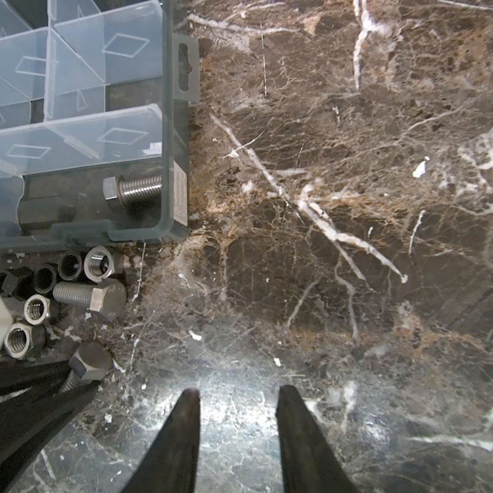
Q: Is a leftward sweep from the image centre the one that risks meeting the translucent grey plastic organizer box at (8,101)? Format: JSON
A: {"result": "yes"}
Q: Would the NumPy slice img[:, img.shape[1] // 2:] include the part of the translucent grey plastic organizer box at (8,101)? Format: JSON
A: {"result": "no"}
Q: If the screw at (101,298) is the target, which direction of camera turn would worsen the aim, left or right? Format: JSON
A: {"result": "right"}
